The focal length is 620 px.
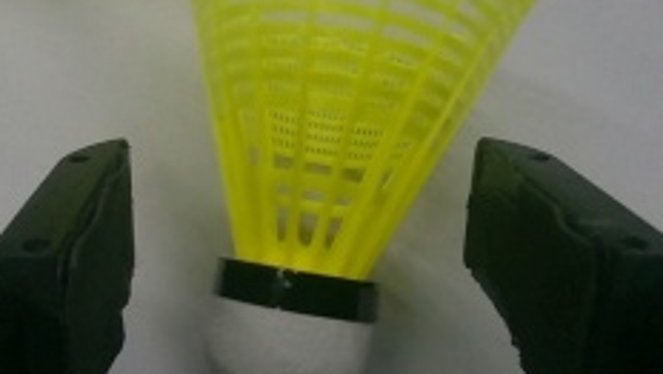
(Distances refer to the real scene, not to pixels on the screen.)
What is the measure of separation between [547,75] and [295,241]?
0.086m

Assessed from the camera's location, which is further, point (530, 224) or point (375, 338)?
point (375, 338)

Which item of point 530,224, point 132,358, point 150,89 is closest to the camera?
point 530,224

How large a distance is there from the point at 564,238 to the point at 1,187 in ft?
0.343

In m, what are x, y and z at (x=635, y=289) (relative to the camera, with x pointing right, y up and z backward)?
(0.031, -0.010, -0.070)

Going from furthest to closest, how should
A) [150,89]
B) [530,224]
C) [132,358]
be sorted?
1. [150,89]
2. [132,358]
3. [530,224]

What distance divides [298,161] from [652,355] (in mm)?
47

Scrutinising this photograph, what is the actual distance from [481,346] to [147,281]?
2.49 inches

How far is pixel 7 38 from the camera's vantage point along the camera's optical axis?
135mm

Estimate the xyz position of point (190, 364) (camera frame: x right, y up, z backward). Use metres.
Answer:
(-0.026, -0.032, -0.112)

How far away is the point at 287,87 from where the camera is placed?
3.54 inches

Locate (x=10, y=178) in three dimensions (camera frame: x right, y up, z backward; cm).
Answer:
(-6.7, 0.2, -12.2)

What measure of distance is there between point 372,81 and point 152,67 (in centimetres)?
6.4

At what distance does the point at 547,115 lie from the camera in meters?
0.143

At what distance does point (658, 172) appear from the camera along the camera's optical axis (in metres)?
0.140

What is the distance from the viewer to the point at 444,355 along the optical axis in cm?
11.9

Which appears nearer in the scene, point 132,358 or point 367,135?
point 367,135

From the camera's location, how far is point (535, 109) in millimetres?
143

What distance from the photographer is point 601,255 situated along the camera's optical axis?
7.1cm

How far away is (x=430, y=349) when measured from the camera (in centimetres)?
11.9

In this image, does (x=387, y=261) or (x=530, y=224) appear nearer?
(x=530, y=224)

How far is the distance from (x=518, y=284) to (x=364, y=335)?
0.071 ft

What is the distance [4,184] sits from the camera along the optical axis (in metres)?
0.121
